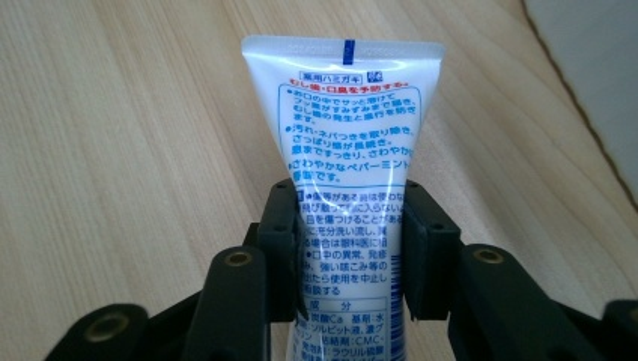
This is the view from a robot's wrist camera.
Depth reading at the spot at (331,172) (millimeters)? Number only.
80
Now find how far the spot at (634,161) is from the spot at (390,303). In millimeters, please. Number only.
112
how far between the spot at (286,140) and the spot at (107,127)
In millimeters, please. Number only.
101
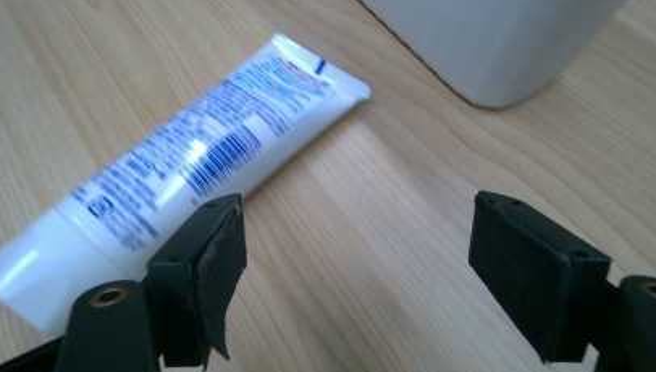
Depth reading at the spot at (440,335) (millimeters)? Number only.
131
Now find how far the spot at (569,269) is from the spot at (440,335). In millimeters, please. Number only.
79
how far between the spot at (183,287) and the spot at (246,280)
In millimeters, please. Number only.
77
